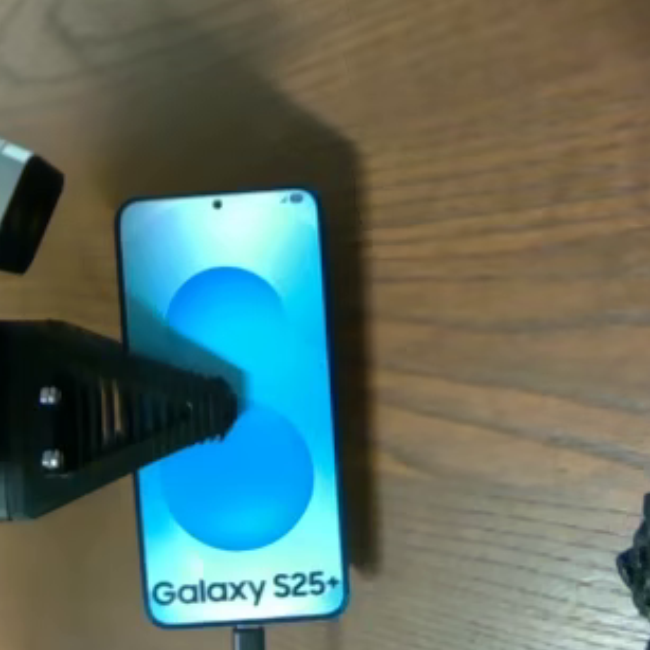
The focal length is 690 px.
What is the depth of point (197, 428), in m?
0.239
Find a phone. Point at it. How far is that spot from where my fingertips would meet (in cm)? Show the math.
Where the fingertips would meet: at (263, 584), depth: about 9.5 cm
Phone: at (217, 250), depth: about 24.6 cm
Forward = object depth - fingertip depth = 24.6 - 9.5 = 15.1 cm
Right of the fingertips: about -1.7 cm
Down from the fingertips: about -6.4 cm
Straight-line distance = sqrt(forward^2 + right^2 + down^2) = sqrt(15.1^2 + (-1.7)^2 + (-6.4)^2) = 16.5 cm
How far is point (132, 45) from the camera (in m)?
0.365
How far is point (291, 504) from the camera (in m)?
0.243
